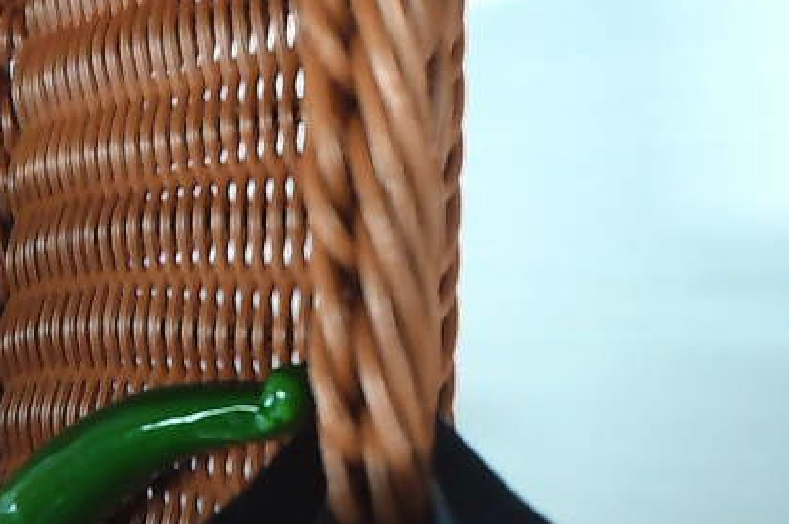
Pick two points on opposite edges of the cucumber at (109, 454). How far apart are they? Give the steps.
Actual span ≈ 2.0 cm
Opposite edges: (87, 417), (137, 499)
Apparent span = sqrt((137 - 87)^2 + (499 - 417)^2) = 96 px
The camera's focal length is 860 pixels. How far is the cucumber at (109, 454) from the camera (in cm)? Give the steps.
Distance = focal length * actual span / apparent span = 860 * 2.0 / 96 = 17.9 cm
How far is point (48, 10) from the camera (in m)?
0.243
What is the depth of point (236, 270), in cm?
19.5
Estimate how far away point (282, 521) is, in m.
0.090
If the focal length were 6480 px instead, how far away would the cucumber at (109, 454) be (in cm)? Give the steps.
Distance = focal length * actual span / apparent span = 6480 * 2.0 / 96 = 135.0 cm
